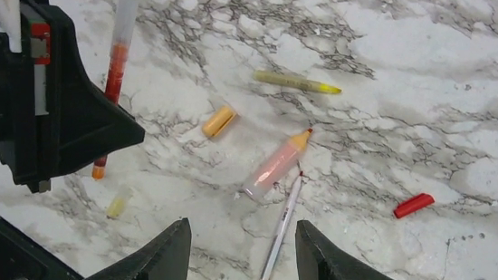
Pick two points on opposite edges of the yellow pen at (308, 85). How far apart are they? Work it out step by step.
Actual size ~ 10.5 cm
Edges: (253, 73), (340, 92)
Size in the image = sqrt((340 - 253)**2 + (92 - 73)**2) = 89 px
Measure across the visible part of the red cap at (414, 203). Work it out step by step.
Actual size ~ 4.4 cm
Edges: (394, 213), (431, 196)
Size in the image = sqrt((431 - 394)**2 + (213 - 196)**2) = 41 px
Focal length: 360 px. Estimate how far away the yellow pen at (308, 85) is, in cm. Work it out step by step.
Distance from the camera = focal length * actual size / size in the image = 360 * 10.5 / 89 = 42.5 cm
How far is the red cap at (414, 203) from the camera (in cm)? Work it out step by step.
Distance from the camera = focal length * actual size / size in the image = 360 * 4.4 / 41 = 38.6 cm
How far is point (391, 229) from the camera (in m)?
0.384
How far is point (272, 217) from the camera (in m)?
0.401
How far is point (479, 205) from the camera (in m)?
0.377
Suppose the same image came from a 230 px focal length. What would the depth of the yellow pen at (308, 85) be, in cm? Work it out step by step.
Distance from the camera = focal length * actual size / size in the image = 230 * 10.5 / 89 = 27.1 cm
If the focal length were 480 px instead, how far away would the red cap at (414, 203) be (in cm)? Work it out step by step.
Distance from the camera = focal length * actual size / size in the image = 480 * 4.4 / 41 = 51.5 cm
